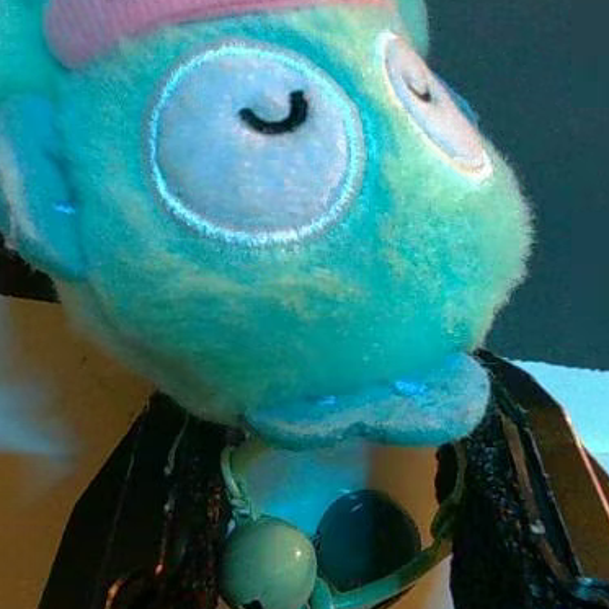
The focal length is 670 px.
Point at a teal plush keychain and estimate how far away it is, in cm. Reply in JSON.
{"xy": [226, 178], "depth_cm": 6.8}
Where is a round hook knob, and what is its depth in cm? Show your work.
Position in the image: (368, 534)
Edges: (344, 497), (380, 577)
Size in pixels = √((380 - 344)² + (577 - 497)²) = 88 px
Actual size ≈ 1.3 cm
Distance = focal length · actual size / size in pixels = 670 · 1.3 / 88 = 9.9 cm
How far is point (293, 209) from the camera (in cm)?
6.8
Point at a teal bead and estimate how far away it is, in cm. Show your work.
Position in the image: (266, 568)
Edges: (223, 555), (316, 580)
Size in pixels = √((316 - 223)² + (580 - 555)²) = 96 px
Actual size ≈ 1.3 cm
Distance = focal length · actual size / size in pixels = 670 · 1.3 / 96 = 9.1 cm
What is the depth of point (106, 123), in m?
0.069
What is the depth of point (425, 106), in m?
0.074
